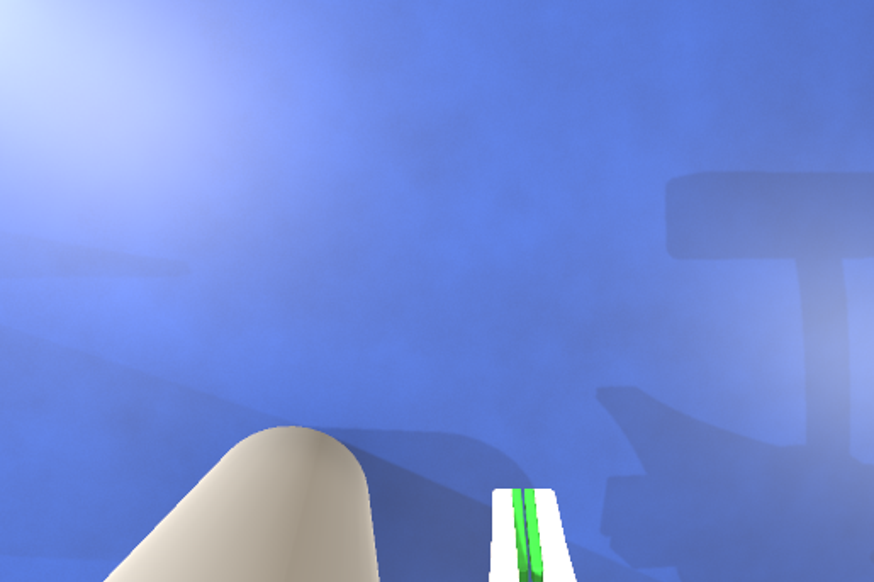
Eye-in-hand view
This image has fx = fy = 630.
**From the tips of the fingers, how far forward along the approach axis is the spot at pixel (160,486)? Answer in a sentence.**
For the fingertips to be even with the spot at pixel (160,486), the arm must advance 7.5 cm.

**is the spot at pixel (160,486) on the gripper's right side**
no

